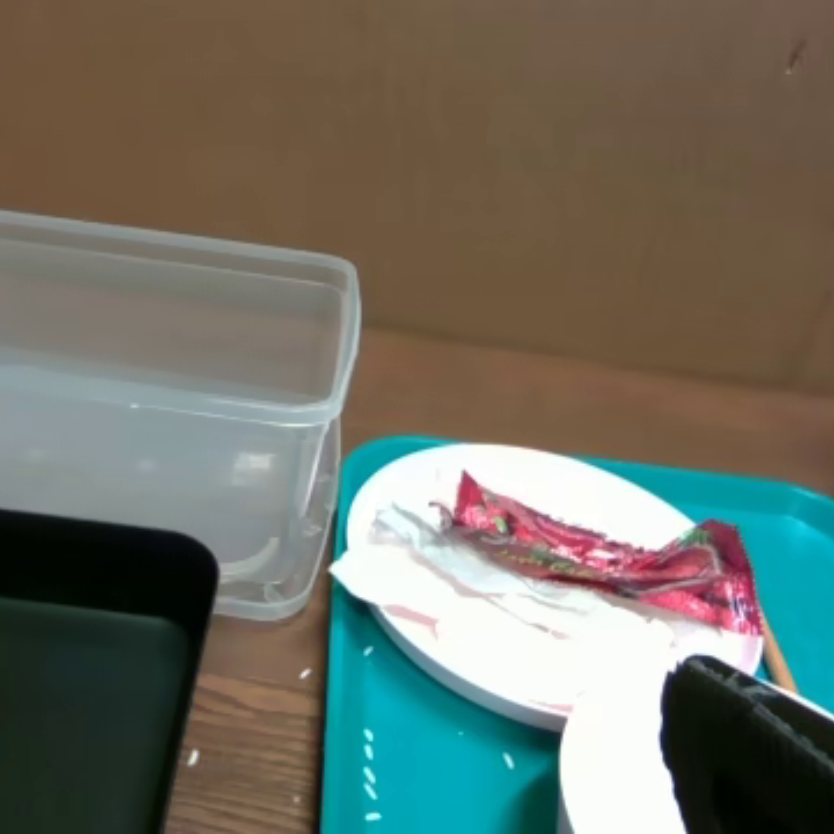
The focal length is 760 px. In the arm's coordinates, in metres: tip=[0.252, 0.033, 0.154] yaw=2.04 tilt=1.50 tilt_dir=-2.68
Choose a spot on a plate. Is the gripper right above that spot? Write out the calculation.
Plate: at (566, 487)
Going straight down, the gripper lands: below the picture
Gap right in the picture ~ 0.162 m
Gap up in the picture ~ 0.273 m
Picture right, in the arm's axes = (cos(yaw), sin(yaw)) = (cos(2.04), sin(2.04)) = (-0.452, 0.892)
Picture up, in the arm's axes = (-sin(yaw), cos(yaw)) = (-0.892, -0.452)
Move = gap right * picture right + gap up * picture up = 0.162 * (-0.452, 0.892) + 0.273 * (-0.892, -0.452) = (-0.317, 0.021) m
New position = tip + move = (0.252, 0.033) + (-0.317, 0.021) = (-0.065, 0.054) m
Distance to move = sqrt((-0.317)**2 + 0.021**2) = 0.318 m
Lined up (within 0.02 m)? 0.318 >= 0.02, so no
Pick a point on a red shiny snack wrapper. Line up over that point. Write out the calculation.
Red shiny snack wrapper: at (689, 578)
Going straight down, the gripper lands: below the picture
Gap right in the picture ~ 0.172 m
Gap up in the picture ~ 0.166 m
Picture right, in the arm's axes = (cos(yaw), sin(yaw)) = (cos(2.04), sin(2.04)) = (-0.452, 0.892)
Picture up, in the arm's axes = (-sin(yaw), cos(yaw)) = (-0.892, -0.452)
Move = gap right * picture right + gap up * picture up = 0.172 * (-0.452, 0.892) + 0.166 * (-0.892, -0.452) = (-0.226, 0.078) m
New position = tip + move = (0.252, 0.033) + (-0.226, 0.078) = (0.026, 0.111) m
Distance to move = sqrt((-0.226)**2 + 0.078**2) = 0.239 m
Lined up before the move (within 0.02 m)? 0.239 >= 0.02, so no
